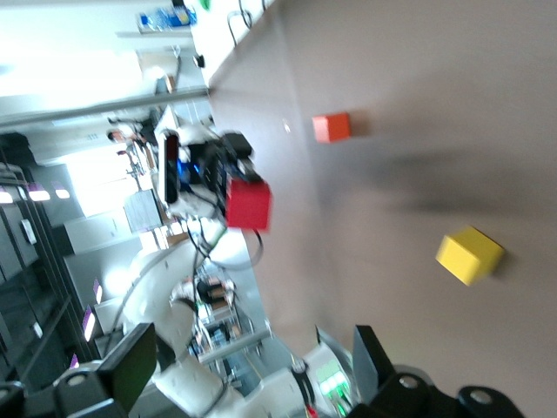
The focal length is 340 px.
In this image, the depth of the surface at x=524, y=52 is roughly 34.7 centimeters.
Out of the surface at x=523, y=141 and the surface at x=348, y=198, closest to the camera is the surface at x=523, y=141.
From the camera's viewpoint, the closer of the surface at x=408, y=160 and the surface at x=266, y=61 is the surface at x=408, y=160.
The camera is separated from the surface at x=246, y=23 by 90.7 centimeters.
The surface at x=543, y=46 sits 33.2 centimeters from the camera.
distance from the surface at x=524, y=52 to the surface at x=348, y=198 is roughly 40.2 centimeters
